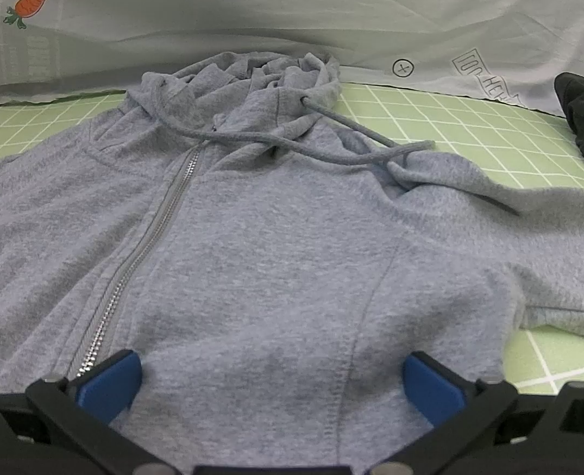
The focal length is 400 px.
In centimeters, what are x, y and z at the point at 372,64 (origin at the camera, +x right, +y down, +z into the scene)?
(10.0, -21.4, 46.3)

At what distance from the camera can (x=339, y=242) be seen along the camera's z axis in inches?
8.01

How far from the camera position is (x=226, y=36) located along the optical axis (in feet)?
1.364

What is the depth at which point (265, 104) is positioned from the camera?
285 mm

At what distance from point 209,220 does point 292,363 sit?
110 millimetres

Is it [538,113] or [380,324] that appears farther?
[538,113]

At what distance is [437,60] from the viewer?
1.506 feet

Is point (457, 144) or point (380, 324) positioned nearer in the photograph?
point (380, 324)

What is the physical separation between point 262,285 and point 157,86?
208mm

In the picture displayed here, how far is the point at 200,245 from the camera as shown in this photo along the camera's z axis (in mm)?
198

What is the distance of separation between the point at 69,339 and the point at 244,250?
9.3 cm

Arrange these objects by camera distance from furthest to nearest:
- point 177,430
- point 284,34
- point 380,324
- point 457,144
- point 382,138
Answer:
point 284,34, point 457,144, point 382,138, point 380,324, point 177,430

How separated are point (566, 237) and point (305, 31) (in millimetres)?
348

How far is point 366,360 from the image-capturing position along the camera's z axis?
0.133 meters

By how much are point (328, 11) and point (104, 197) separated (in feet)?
1.076

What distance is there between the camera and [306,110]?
0.298m

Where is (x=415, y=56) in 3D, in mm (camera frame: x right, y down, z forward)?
(156, -228, 455)

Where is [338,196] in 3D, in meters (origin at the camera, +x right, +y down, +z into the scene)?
(0.027, -0.024, 0.236)

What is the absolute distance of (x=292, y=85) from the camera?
34.6 cm

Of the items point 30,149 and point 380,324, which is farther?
point 30,149

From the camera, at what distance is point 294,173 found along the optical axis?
253 millimetres

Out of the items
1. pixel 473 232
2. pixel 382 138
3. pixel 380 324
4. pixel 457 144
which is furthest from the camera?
pixel 457 144

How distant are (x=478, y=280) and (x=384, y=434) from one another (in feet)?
0.248
